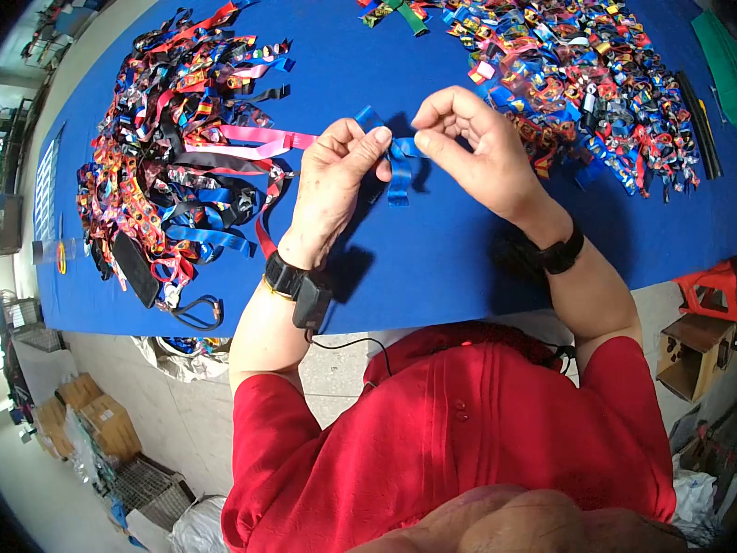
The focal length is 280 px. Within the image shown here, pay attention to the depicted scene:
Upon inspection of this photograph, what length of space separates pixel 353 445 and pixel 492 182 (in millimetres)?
251

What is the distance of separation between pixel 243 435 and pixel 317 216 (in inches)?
9.72

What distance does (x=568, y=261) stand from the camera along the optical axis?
0.229m

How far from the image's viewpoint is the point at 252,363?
0.320m

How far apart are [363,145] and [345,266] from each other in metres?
0.155

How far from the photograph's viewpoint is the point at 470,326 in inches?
17.02

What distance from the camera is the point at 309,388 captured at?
1.254 metres

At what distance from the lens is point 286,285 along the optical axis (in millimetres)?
293

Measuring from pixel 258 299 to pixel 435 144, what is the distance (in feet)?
0.804

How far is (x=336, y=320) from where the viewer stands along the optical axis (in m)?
0.366

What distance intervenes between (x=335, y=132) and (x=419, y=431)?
0.947 feet

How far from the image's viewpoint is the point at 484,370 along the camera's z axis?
0.265 m

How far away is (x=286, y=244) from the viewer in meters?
0.275

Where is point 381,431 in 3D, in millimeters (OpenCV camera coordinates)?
(11, 139, 227)

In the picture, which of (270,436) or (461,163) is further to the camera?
(270,436)

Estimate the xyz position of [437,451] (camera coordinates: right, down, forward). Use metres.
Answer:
(0.056, 0.146, 0.197)

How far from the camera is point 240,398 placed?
305mm

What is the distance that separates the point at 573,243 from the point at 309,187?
0.259 m

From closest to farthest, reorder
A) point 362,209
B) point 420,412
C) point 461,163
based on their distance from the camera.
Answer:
1. point 461,163
2. point 420,412
3. point 362,209

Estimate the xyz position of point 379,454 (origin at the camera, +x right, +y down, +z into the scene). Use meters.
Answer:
(0.009, 0.151, 0.206)

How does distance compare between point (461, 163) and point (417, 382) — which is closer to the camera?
point (461, 163)

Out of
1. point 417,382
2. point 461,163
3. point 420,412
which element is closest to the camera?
point 461,163
